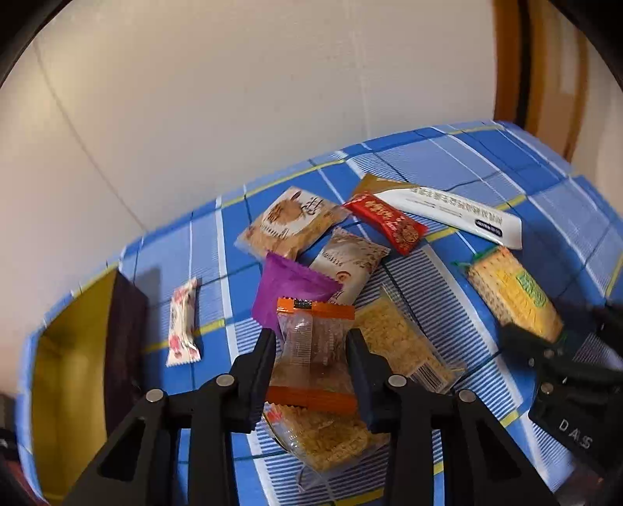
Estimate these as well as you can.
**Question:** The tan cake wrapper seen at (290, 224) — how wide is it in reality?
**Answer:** 8.1cm

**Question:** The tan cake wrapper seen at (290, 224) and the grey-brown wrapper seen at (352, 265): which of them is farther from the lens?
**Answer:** the tan cake wrapper

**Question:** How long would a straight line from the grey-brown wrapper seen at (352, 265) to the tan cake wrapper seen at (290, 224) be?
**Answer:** 6.6cm

